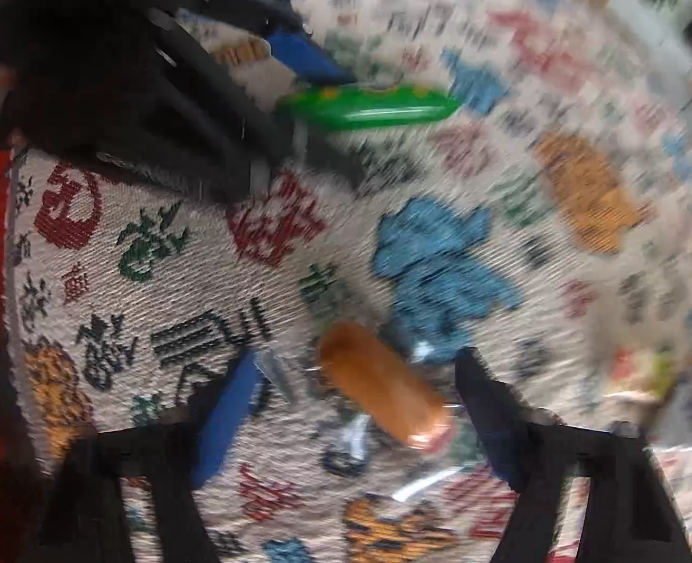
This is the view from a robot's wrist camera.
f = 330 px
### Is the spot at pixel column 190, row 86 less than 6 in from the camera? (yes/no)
yes

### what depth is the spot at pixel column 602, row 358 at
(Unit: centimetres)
13.4 cm

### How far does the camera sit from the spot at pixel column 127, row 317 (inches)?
4.8 in

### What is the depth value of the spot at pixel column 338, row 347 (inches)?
4.4 in

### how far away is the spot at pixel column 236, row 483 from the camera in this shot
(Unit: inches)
4.4 in

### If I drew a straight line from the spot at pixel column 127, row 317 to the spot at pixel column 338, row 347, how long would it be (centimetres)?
9.6 cm

